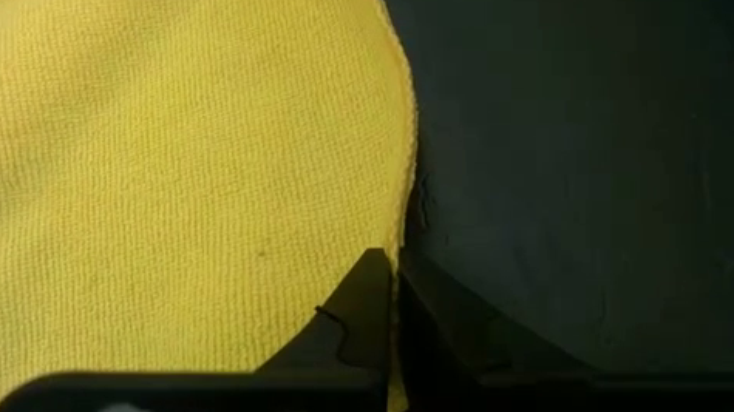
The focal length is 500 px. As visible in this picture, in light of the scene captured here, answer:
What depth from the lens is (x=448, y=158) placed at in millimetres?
141

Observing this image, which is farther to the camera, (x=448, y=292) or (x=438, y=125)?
(x=438, y=125)

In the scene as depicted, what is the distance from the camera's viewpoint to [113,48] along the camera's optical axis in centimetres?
15.0

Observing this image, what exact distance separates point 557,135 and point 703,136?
0.117ft

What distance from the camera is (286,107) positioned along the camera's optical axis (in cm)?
14.2

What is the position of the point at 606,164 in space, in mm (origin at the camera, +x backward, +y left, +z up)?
(-134, -62, 11)

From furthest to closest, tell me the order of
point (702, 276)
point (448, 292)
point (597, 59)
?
point (597, 59), point (702, 276), point (448, 292)

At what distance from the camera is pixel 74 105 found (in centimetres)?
14.5

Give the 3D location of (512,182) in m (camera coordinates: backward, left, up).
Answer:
(-0.136, -0.039, 0.006)

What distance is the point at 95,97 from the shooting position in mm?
147

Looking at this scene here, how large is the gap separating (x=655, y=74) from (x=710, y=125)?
19mm

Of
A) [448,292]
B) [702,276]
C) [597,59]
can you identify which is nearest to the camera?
[448,292]

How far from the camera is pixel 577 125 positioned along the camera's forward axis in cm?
13.8

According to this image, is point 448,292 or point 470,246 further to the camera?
point 470,246

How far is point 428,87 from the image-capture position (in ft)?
0.48

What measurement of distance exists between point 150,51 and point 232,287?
8.0 cm

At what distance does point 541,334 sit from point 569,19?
0.09 metres

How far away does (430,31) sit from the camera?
15.3cm

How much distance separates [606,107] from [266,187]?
9.5cm

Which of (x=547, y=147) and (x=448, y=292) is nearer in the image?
(x=448, y=292)

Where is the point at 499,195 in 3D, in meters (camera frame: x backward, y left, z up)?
(-0.136, -0.035, 0.003)

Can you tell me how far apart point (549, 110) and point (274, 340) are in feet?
0.32

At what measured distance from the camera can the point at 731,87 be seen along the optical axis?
5.28 inches
